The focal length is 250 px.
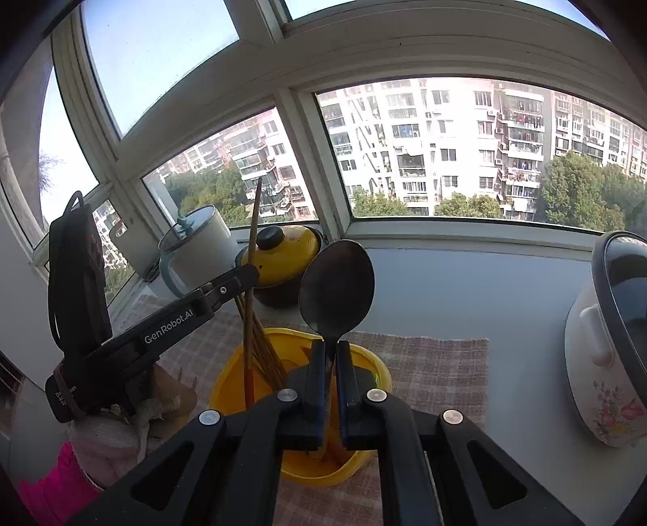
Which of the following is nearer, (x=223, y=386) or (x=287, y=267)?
(x=223, y=386)

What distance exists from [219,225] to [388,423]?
0.546 metres

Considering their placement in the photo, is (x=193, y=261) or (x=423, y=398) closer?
(x=423, y=398)

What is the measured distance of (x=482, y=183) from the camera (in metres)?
0.366

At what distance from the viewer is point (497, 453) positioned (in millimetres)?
45

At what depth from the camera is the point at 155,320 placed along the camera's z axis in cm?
9.8

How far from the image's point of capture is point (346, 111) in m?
0.358

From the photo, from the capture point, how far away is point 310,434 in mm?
66

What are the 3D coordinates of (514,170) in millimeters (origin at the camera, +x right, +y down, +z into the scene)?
(338, -200, 317)

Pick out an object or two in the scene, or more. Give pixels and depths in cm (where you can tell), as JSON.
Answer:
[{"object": "dark metal spoon", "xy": [337, 283], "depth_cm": 12.9}, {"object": "grey tabletop", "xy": [465, 291], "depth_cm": 35.5}, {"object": "checked beige cloth", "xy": [437, 364], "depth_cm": 28.9}, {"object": "white floral rice cooker", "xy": [607, 352]}, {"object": "round yellow plastic utensil holder", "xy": [231, 380], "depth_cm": 21.1}]

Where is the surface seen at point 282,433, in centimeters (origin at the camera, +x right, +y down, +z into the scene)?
(-1.3, 4.6, 6.5)

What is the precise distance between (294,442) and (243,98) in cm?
47.1

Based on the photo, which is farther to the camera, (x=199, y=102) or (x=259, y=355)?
(x=199, y=102)

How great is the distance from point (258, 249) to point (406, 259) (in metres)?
0.267

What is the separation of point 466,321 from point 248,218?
1.907 ft

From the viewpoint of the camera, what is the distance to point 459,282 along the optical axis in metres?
0.371

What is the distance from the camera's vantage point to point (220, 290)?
0.157 m

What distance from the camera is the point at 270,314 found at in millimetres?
442
